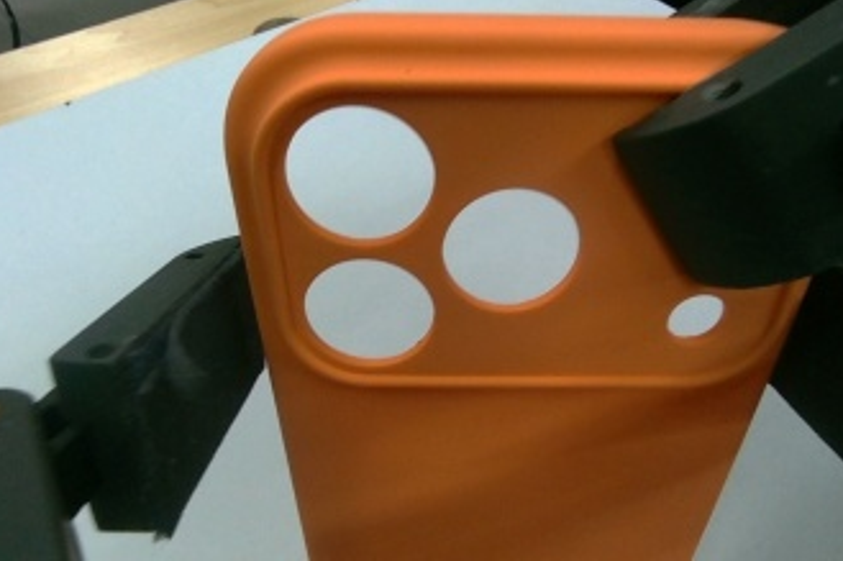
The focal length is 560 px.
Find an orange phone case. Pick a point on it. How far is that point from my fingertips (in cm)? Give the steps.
Where the fingertips would meet: at (495, 290), depth: about 11.4 cm
Orange phone case: at (534, 439), depth: about 8.4 cm
Ahead = object depth - fingertip depth = 8.4 - 11.4 = -3.0 cm
Right of the fingertips: about 0.3 cm
Down from the fingertips: about 2.1 cm
Straight-line distance = sqrt(ahead^2 + right^2 + down^2) = sqrt((-3.0)^2 + 0.3^2 + 2.1^2) = 3.7 cm
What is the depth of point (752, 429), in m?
0.224
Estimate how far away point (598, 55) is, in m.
0.057
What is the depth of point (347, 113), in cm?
32.1
